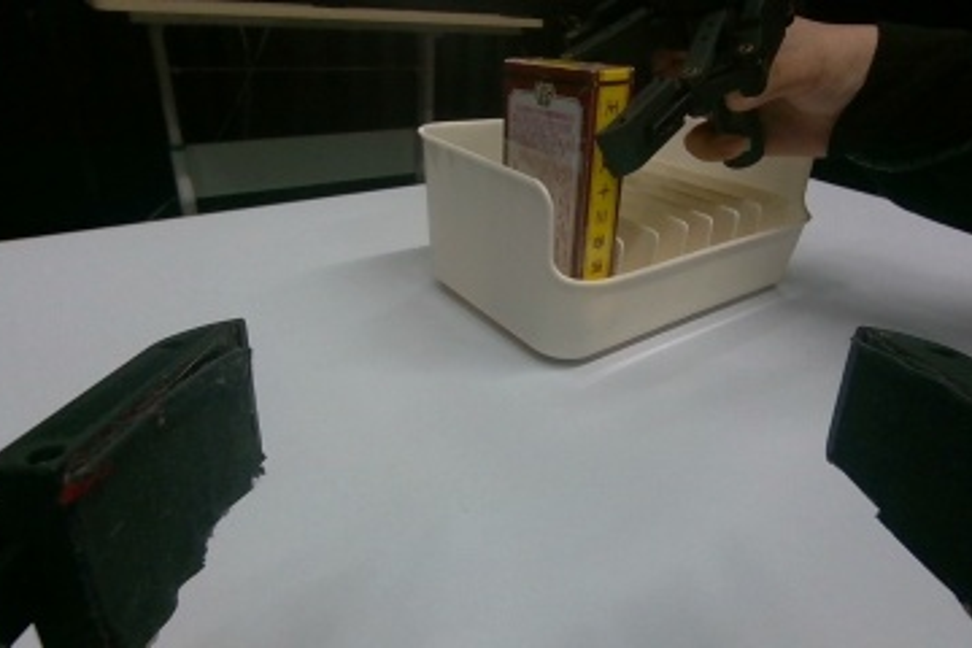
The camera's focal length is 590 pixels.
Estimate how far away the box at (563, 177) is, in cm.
25.2
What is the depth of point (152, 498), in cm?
6.9
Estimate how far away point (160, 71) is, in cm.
141.4
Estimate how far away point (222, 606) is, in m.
0.166
